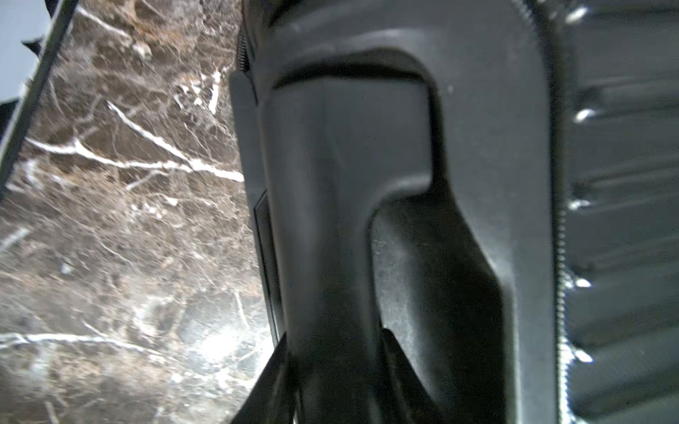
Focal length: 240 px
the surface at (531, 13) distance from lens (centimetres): 6.0
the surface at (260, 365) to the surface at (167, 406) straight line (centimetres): 9.3
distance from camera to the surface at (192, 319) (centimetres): 23.6
